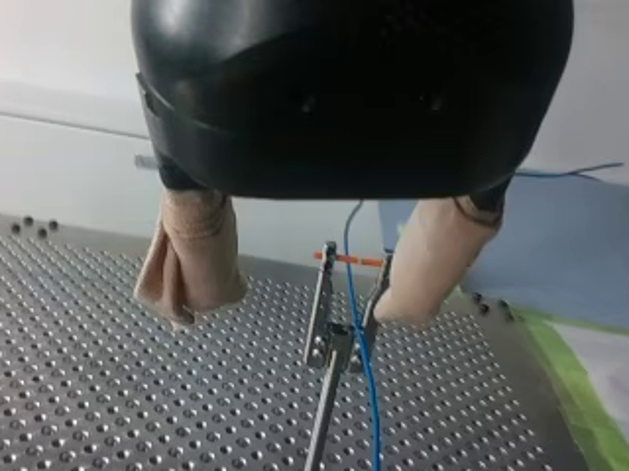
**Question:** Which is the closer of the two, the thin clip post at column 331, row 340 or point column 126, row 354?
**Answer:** thin clip post at column 331, row 340

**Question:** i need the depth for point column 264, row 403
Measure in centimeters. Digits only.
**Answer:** 43.8

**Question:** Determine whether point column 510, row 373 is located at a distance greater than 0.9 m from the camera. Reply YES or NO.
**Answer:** NO

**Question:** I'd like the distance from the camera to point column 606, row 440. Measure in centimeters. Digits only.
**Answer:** 47.2

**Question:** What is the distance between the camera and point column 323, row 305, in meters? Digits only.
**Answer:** 0.285

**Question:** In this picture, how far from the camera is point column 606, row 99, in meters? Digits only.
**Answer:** 1.286

